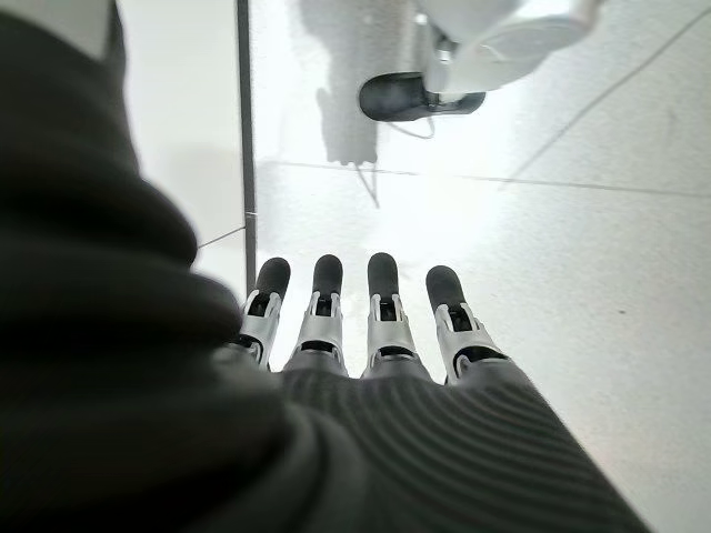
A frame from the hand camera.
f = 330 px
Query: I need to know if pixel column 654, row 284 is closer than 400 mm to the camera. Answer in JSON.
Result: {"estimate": false}
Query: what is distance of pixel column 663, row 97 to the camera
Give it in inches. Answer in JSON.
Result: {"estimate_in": 16.9}
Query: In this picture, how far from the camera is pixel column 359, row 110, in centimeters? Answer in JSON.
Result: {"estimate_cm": 52.0}
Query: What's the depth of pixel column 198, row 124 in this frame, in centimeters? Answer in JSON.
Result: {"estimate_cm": 42.0}
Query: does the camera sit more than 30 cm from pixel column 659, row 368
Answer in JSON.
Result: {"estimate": true}
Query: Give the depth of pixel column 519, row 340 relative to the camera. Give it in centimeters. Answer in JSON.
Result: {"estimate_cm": 55.2}
